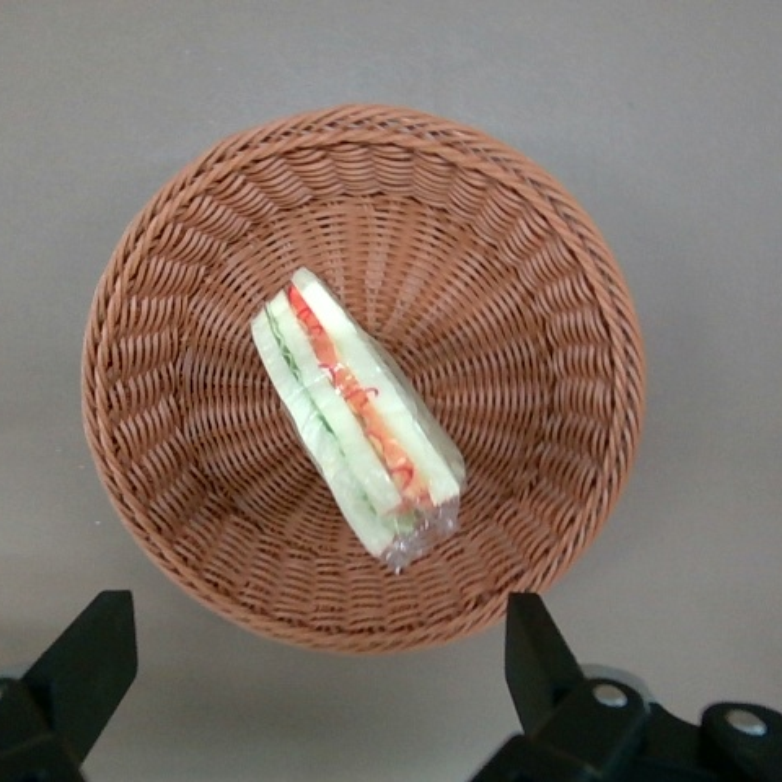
The basket is roughly 28.9 cm across.
Of the sandwich and the basket, the one in front from the camera's view is the sandwich.
The actual distance between the basket near x=189, y=487 and the sandwich near x=354, y=409 is close to 14.2 cm.
